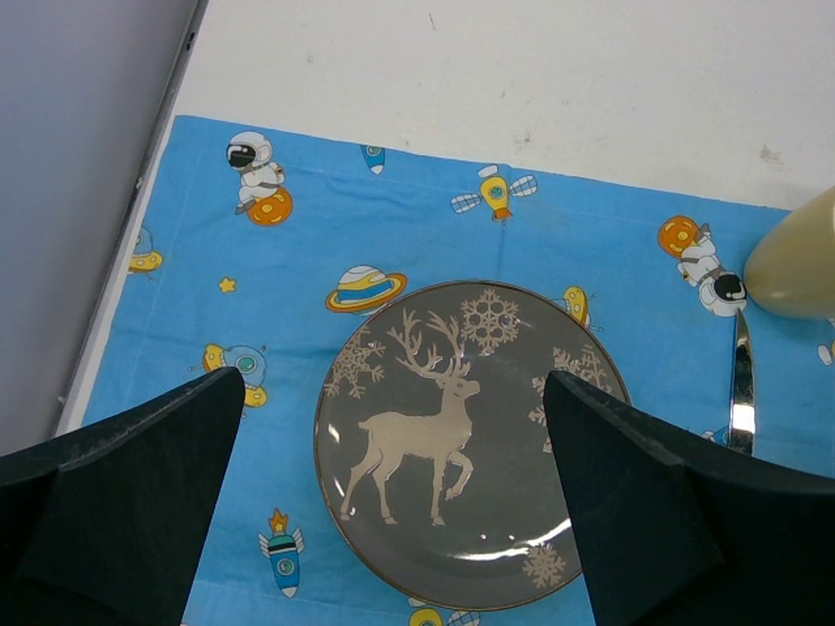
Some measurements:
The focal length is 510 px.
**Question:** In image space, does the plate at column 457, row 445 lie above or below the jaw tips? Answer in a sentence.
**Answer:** The plate at column 457, row 445 appears below the jaw tips in the image.

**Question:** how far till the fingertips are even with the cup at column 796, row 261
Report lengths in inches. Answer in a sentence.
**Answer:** Along the gripper's pointing direction, the cup at column 796, row 261 lies ahead of the fingertips by 5.9 in.

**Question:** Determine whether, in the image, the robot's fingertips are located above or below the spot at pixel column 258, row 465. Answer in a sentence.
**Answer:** In the image, the robot's fingertips are above the spot at pixel column 258, row 465.

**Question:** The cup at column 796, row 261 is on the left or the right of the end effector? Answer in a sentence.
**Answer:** In the photo, the cup at column 796, row 261 is found to the right of the gripper.

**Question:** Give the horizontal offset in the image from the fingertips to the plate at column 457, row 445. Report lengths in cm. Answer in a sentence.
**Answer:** The arm's lateral step to align the jaws with the plate at column 457, row 445 is 3.6 cm right.

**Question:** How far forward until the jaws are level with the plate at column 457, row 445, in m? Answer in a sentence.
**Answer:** Counting only the direction the gripper points, the plate at column 457, row 445 is ahead of the jaw tips by 0.074 m.

